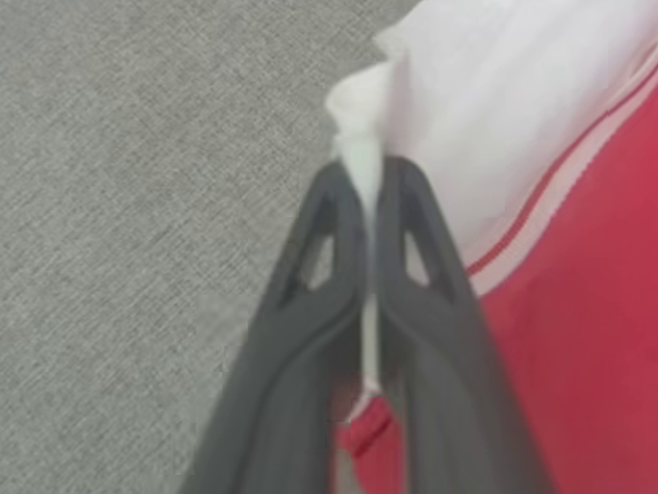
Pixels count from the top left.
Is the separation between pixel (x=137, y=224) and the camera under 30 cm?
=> yes
